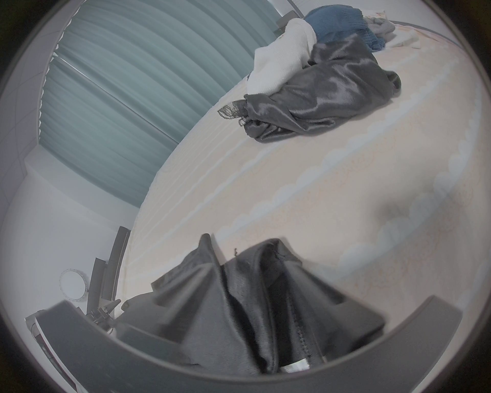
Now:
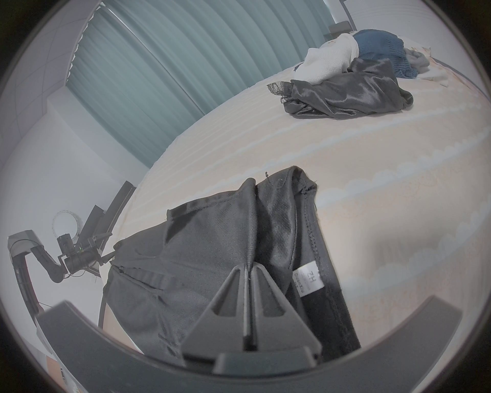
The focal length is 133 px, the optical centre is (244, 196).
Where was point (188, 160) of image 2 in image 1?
[166, 207]
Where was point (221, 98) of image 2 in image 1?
[190, 122]
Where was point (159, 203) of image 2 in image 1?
[149, 261]
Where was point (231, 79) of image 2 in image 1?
[195, 102]
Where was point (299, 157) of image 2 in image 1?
[274, 210]
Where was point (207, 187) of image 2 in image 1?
[185, 251]
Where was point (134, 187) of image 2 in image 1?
[129, 231]
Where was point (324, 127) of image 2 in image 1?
[298, 153]
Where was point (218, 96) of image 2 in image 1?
[187, 122]
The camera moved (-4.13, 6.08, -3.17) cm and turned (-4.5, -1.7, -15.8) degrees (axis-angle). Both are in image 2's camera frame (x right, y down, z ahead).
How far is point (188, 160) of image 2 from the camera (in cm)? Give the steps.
Match in image 1: (166, 207)
Lens distortion: too large to triangulate
Depth ≈ 41.7 cm
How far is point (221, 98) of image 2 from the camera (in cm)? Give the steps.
Match in image 1: (190, 122)
Lens distortion: too large to triangulate
Depth ≈ 124.2 cm
